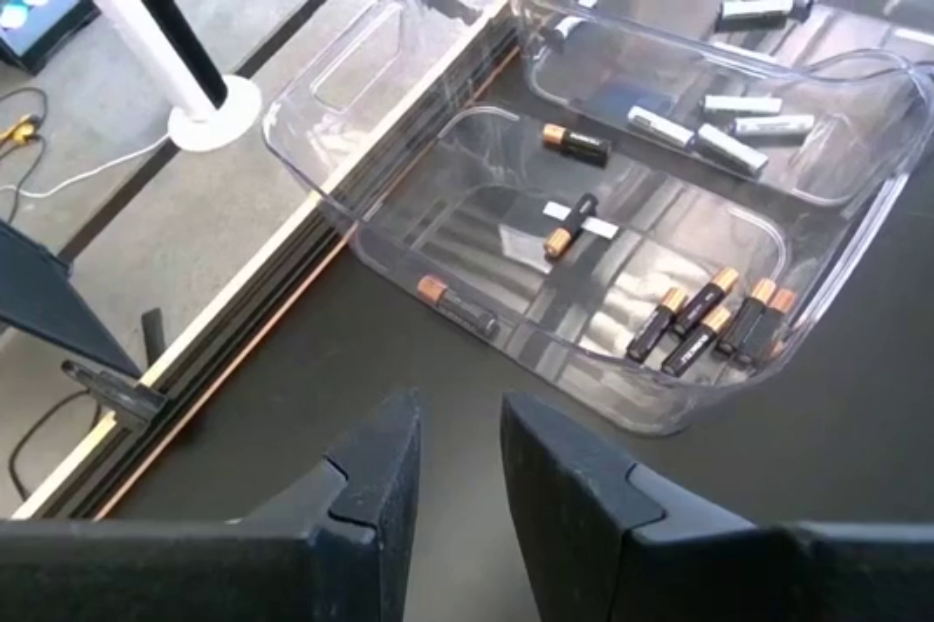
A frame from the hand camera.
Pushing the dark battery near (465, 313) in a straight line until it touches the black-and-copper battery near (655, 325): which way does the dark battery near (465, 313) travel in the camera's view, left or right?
right
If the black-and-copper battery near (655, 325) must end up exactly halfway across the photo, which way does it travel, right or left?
left
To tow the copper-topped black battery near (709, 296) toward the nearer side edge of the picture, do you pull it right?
yes
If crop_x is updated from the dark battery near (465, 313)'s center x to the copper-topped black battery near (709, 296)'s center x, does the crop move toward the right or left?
right
